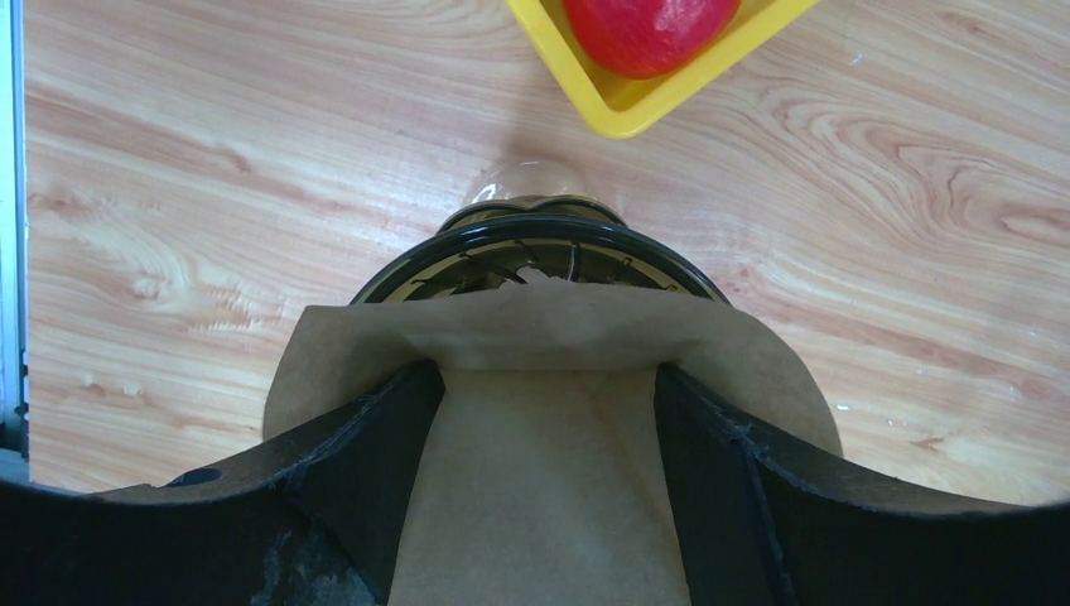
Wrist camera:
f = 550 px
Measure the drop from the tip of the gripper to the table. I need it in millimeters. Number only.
184
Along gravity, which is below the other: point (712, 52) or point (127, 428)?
point (127, 428)
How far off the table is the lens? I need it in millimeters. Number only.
318
